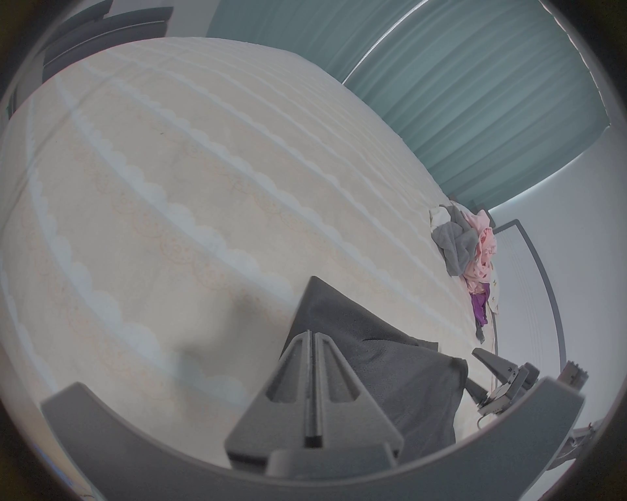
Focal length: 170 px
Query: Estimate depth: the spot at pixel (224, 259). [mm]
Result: That's 108 mm.
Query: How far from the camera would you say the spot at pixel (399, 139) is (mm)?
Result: I'd say 810 mm.
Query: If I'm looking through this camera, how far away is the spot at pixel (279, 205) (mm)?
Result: 151 mm from the camera.
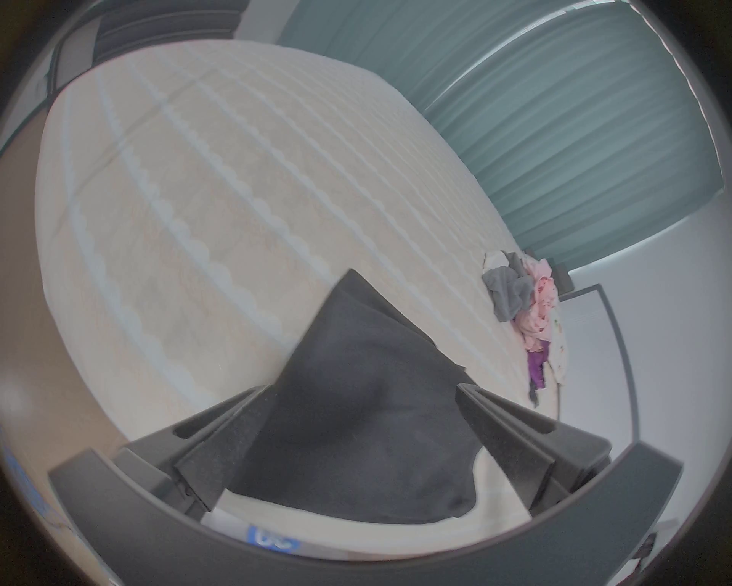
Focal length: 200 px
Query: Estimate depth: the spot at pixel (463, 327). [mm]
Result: That's 321 mm.
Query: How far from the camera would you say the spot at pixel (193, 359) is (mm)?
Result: I'd say 112 mm.
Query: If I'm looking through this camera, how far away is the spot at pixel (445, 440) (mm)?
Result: 192 mm from the camera.
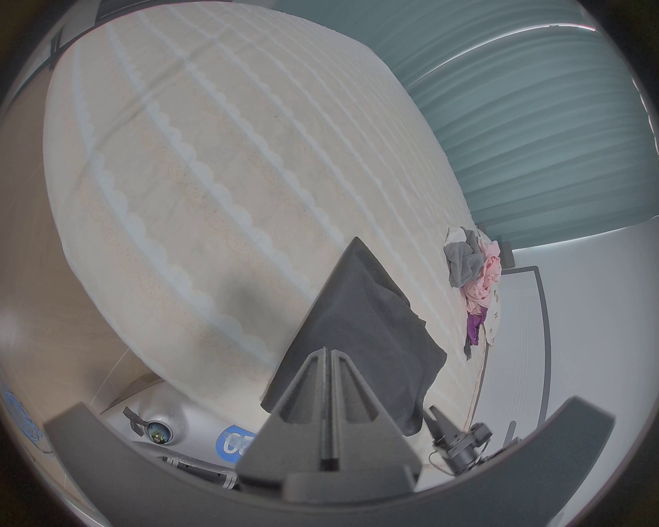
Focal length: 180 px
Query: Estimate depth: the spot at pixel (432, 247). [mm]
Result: That's 415 mm.
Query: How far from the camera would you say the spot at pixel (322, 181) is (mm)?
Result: I'd say 220 mm.
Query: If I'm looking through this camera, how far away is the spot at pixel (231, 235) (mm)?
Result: 147 mm from the camera.
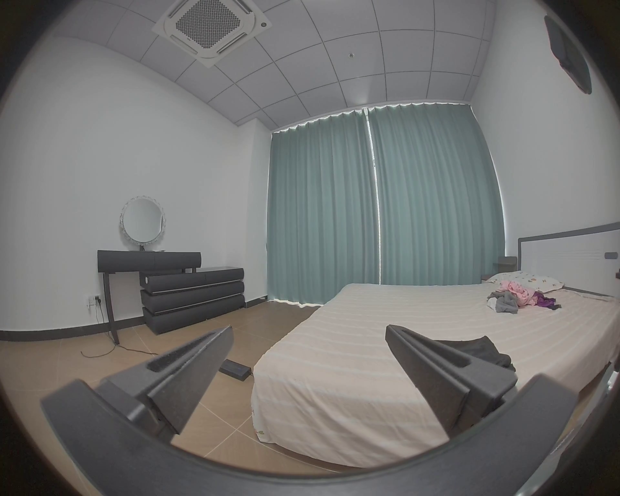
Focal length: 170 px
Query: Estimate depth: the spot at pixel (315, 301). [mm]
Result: That's 2266 mm.
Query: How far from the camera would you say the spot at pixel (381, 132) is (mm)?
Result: I'd say 1921 mm.
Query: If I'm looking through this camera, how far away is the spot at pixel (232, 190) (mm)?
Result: 2287 mm from the camera.
